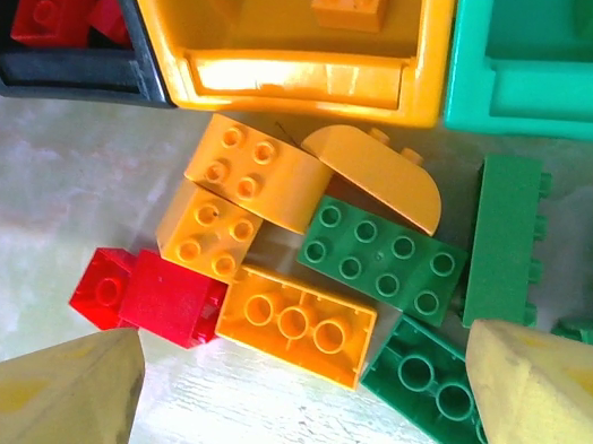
Operator: If the image centre were the origin and the x-axis pointed left, would the long green brick located at (503, 271)'s x value be negative or positive?
Robot: Negative
Operator: From the viewpoint of someone looking out from the camera, is the long green brick located at (503, 271) on their right or left?
Robot: Right
